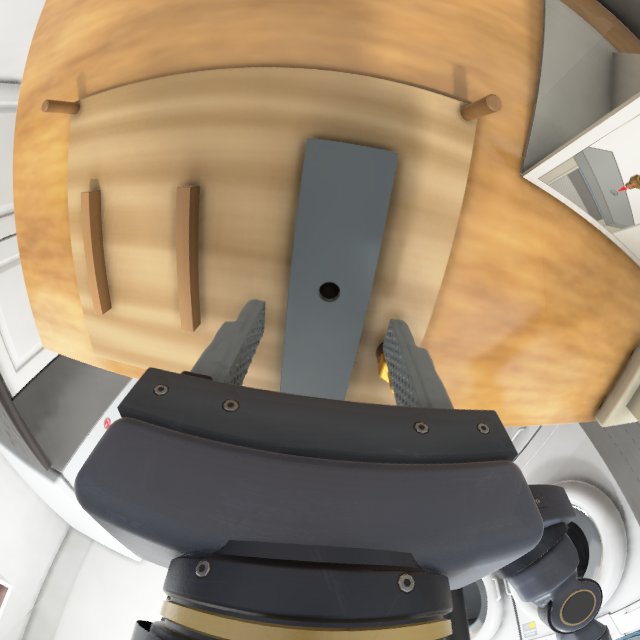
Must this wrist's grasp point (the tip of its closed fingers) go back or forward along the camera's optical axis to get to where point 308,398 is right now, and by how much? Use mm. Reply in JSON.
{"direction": "back", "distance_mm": 88}

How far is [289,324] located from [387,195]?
0.098 meters

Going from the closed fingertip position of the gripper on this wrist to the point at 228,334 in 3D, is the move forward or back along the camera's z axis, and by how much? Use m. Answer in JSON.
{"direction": "back", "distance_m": 0.043}

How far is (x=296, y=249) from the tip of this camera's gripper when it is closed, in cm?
4.6

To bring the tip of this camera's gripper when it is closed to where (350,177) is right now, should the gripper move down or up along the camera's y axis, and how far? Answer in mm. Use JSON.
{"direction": "up", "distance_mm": 79}

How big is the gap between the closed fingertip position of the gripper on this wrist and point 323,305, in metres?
0.016

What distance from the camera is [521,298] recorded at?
7.42 inches

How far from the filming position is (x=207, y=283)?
0.188m

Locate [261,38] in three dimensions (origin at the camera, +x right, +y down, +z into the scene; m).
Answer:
(-0.037, -0.179, 0.116)

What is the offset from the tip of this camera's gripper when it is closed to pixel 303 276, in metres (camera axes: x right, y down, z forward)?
(-0.013, -0.028, 0.003)

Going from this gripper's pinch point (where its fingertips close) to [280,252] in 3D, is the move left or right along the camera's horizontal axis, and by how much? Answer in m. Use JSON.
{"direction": "left", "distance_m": 0.028}

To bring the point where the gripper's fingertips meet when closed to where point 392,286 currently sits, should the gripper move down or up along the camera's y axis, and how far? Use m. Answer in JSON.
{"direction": "up", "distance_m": 0.025}

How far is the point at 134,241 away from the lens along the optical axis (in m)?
0.174

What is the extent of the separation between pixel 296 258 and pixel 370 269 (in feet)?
0.142

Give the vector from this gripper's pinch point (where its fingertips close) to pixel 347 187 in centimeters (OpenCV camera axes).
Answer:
(1.1, -7.4, -2.2)

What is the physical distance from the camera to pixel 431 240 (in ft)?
0.546

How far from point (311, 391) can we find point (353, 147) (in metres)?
0.164

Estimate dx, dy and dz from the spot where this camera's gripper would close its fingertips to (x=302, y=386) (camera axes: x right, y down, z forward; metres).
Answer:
(-0.016, 0.046, 0.041)

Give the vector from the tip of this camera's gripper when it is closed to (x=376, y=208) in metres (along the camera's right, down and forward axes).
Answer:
(0.027, -0.064, -0.018)

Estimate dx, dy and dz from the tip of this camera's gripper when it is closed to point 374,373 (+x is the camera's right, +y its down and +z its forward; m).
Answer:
(0.038, 0.038, 0.051)
